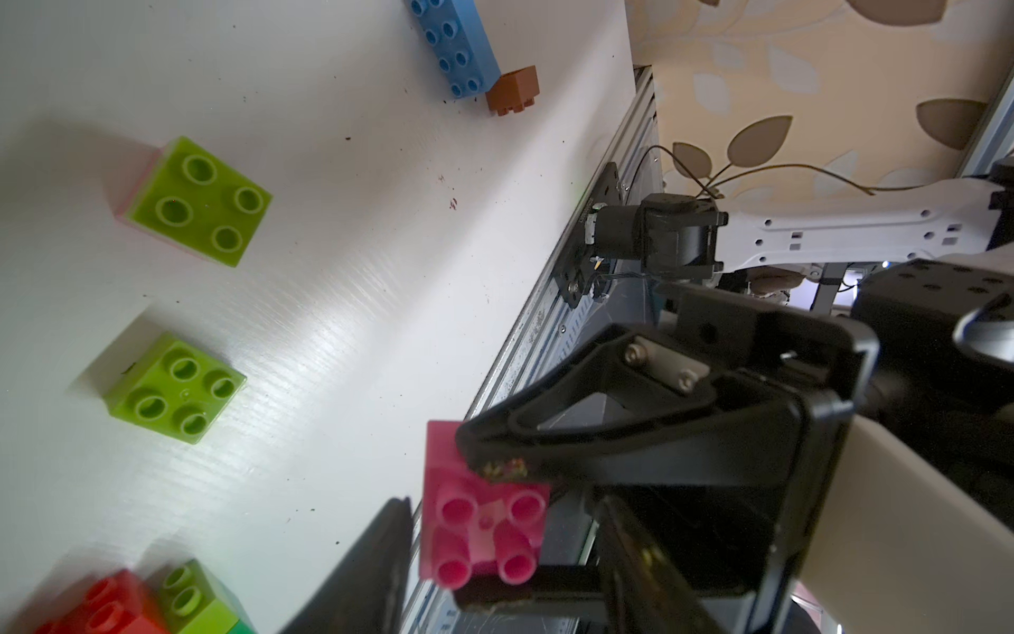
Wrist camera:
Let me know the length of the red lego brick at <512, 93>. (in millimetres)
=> Looks like 42 mm.
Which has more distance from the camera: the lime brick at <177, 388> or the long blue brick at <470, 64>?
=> The farther one is the long blue brick.
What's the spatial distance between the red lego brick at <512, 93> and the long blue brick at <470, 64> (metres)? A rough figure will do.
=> approx 0.05 m
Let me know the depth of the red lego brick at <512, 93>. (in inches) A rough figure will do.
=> Its depth is about 11 in.
